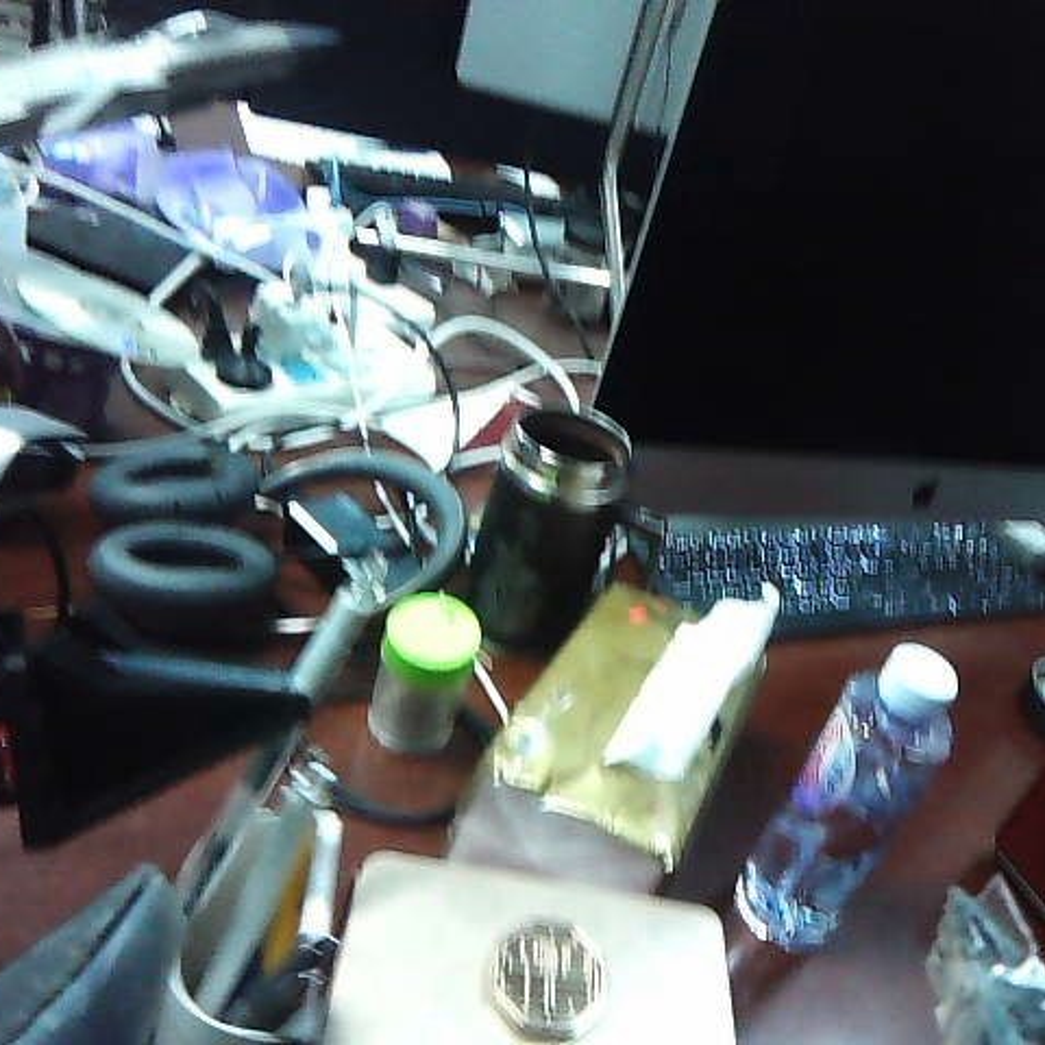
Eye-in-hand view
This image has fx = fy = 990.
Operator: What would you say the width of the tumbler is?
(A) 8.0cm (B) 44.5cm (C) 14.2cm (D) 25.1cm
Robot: (A) 8.0cm
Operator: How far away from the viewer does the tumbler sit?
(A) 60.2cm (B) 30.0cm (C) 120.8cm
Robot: (A) 60.2cm
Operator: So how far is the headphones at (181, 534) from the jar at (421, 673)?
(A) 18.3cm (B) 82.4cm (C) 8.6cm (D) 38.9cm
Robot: (A) 18.3cm
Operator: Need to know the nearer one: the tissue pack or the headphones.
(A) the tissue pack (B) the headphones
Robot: (A) the tissue pack
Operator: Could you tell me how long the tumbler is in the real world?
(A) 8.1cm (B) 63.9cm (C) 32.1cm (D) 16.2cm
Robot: (D) 16.2cm
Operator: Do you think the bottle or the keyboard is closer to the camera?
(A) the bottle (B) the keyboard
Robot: (A) the bottle
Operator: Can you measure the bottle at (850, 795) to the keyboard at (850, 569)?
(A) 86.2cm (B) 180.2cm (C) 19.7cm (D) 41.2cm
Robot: (D) 41.2cm
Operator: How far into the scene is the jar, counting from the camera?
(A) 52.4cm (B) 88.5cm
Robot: (A) 52.4cm
